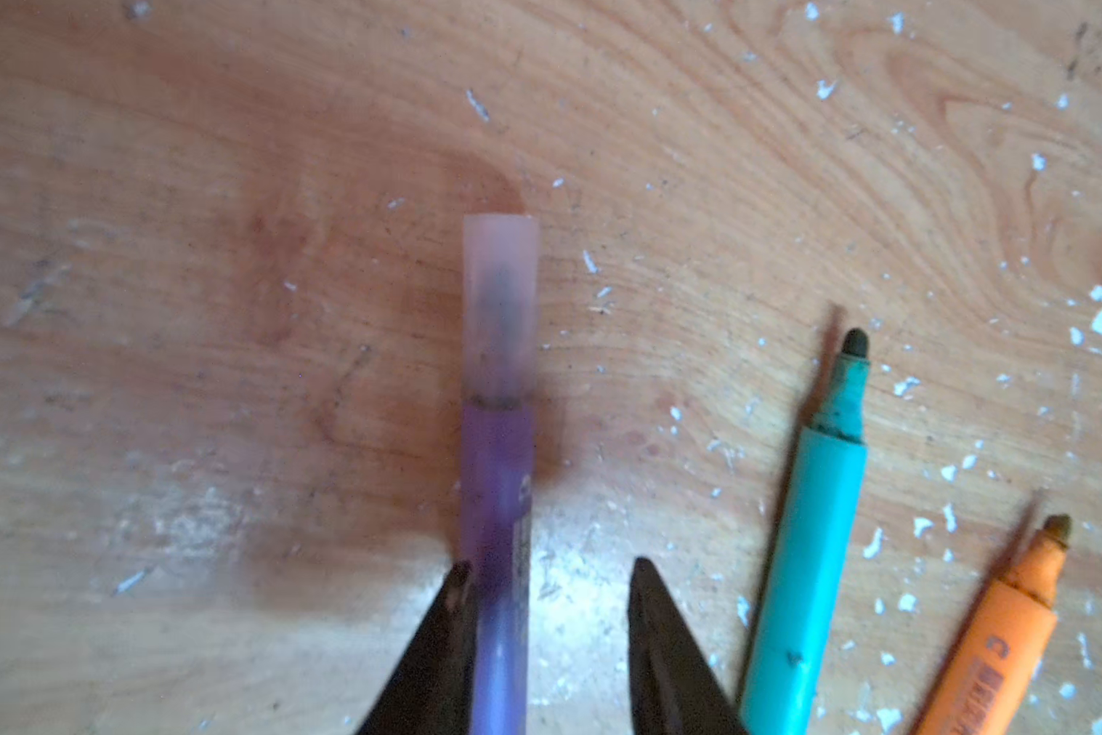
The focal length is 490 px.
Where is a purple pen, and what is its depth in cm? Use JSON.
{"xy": [504, 326], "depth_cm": 9.9}
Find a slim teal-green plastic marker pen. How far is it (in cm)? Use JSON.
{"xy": [789, 629], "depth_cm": 12.5}
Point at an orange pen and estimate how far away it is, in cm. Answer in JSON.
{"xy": [989, 675], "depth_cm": 14.7}
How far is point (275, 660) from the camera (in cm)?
10.3
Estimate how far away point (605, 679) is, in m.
0.124
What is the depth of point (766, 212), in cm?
12.4
